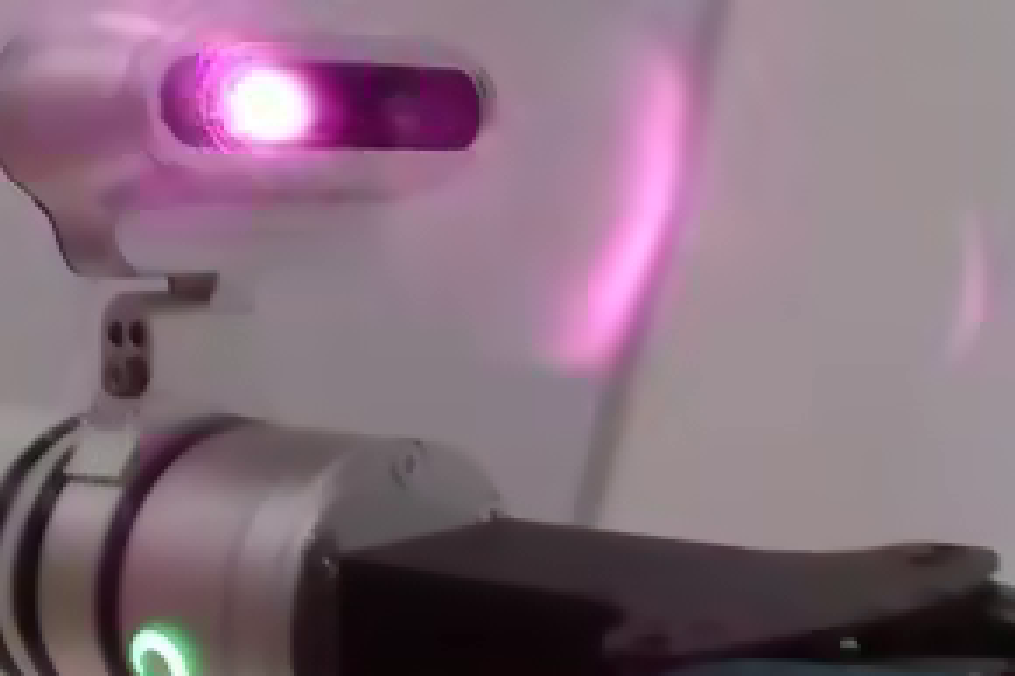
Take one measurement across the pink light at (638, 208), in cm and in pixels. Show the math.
Actual span ≈ 21.8 cm
Edge pixels: (585, 370), (684, 74)
Span in the image = √((684 − 585)² + (370 − 74)²) = 312 px
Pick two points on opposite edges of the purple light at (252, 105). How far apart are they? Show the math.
Actual span ≈ 2.1 cm
Edge pixels: (211, 105), (313, 105)
Span in the image = 313 − 211 = 102 px
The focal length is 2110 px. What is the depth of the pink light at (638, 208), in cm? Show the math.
Distance = focal length × actual span ÷ span in the image = 2110 × 21.8 ÷ 312 = 147.4 cm
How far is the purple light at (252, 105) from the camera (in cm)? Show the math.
Distance = focal length × actual span ÷ span in the image = 2110 × 2.1 ÷ 102 = 43.4 cm
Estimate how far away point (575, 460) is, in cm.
147.4
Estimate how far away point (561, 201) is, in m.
1.465
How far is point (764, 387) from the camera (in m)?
1.241
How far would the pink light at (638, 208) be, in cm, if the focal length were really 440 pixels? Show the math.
Distance = focal length × actual span ÷ span in the image = 440 × 21.8 ÷ 312 = 30.7 cm
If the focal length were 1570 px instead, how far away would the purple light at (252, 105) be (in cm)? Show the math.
Distance = focal length × actual span ÷ span in the image = 1570 × 2.1 ÷ 102 = 32.3 cm
